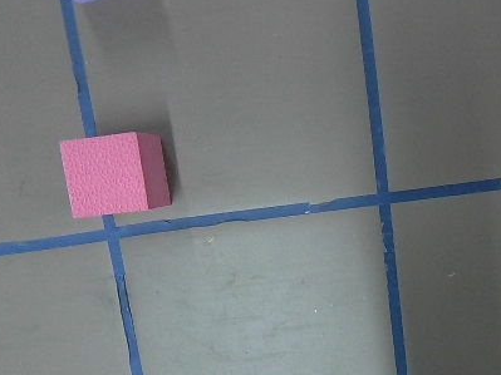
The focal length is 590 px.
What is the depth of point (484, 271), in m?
0.512
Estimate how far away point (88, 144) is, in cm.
43.9
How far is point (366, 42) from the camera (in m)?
0.480
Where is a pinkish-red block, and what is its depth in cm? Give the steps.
Pixel: (114, 171)
Opposite edges: (67, 180), (165, 167)
Size in the image = √((165 − 67)² + (180 − 167)²) = 99 px
Real size ≈ 7.8 cm
Depth = focal length × real size ÷ size in the image = 590 × 7.8 ÷ 99 = 46.5 cm
